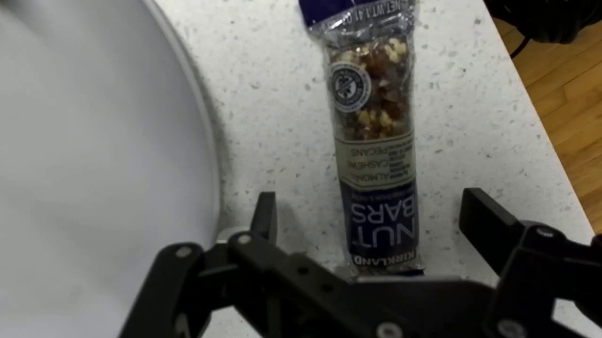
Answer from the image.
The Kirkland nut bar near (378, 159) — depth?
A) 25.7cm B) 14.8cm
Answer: B
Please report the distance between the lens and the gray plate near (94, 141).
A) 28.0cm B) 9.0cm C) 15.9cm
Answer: C
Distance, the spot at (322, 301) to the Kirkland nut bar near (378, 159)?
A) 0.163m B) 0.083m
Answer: B
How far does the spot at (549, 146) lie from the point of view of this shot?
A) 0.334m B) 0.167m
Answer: B
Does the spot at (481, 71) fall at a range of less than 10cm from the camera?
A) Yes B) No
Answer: B
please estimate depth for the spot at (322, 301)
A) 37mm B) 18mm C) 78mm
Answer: C
